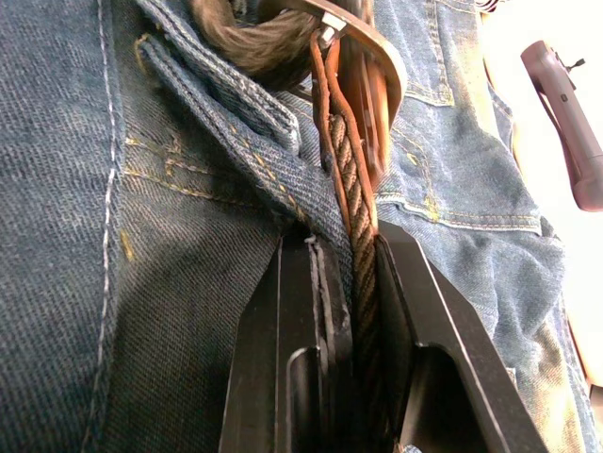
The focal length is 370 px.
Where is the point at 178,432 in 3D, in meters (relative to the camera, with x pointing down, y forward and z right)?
(0.044, 0.077, -0.026)

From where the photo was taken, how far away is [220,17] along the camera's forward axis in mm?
98

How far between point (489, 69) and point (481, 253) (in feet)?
0.973

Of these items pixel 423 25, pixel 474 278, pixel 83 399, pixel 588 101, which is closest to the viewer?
pixel 83 399

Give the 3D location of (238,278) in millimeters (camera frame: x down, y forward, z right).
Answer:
(15, 98, -16)

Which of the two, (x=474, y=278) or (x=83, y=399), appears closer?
(x=83, y=399)

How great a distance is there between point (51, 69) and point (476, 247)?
217mm

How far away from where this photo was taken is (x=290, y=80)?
104mm

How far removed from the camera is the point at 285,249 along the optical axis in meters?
0.075

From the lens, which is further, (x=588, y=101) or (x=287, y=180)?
(x=588, y=101)

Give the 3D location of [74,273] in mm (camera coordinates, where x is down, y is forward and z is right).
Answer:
(10, 75, -46)

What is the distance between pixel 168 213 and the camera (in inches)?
3.65

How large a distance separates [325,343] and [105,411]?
0.046 m

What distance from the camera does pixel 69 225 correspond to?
0.253 feet

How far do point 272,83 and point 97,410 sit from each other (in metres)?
0.087

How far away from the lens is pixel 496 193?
0.839 ft

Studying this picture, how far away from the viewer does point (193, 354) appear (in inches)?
3.33

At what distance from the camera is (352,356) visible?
0.069 meters

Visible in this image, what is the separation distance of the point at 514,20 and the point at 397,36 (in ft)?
1.128

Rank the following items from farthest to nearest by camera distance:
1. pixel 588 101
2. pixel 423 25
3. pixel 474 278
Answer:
1. pixel 588 101
2. pixel 423 25
3. pixel 474 278

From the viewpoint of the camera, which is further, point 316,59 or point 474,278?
point 474,278

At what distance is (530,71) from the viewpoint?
1.436 feet

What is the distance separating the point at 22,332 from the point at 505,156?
0.296 metres
